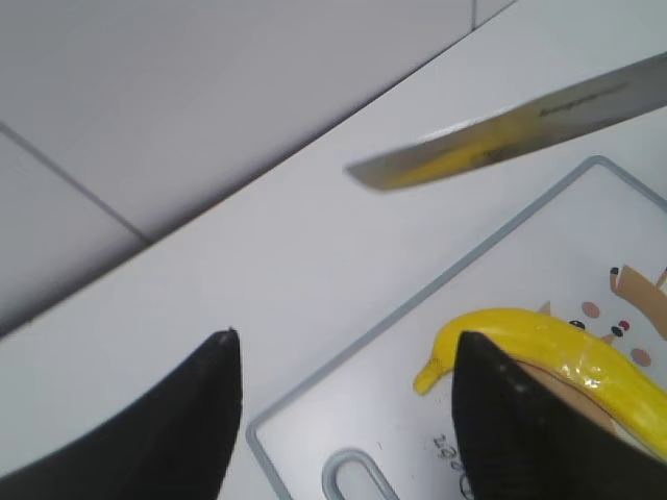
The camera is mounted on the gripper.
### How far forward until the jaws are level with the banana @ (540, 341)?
Looks like 192mm.

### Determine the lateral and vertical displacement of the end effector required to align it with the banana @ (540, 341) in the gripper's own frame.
The gripper should go 131mm right and 111mm down.

